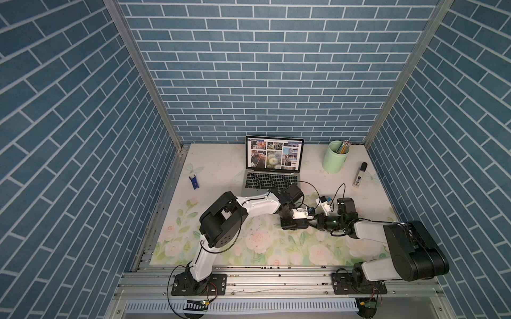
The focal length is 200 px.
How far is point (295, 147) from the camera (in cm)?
101.1
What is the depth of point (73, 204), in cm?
56.8
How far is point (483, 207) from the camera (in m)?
0.600
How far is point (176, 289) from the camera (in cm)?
73.8
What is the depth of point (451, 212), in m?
0.696
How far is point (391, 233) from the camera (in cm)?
48.1
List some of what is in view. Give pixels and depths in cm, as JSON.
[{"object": "mint green pencil cup", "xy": [333, 162], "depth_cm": 105.9}, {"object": "bundle of coloured pencils", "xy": [343, 148], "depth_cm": 100.6}]
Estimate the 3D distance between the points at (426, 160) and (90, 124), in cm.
123.9
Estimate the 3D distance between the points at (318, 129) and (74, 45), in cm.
107.8
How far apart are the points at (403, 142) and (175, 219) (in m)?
1.146
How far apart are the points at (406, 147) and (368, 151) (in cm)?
35.5
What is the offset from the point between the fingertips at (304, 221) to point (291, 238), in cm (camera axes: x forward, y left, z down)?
-1.8, 6.4, 7.1
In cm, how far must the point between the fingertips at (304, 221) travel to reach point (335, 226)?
14.1
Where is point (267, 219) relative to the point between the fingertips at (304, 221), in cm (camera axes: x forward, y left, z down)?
3.3, 16.7, 0.2
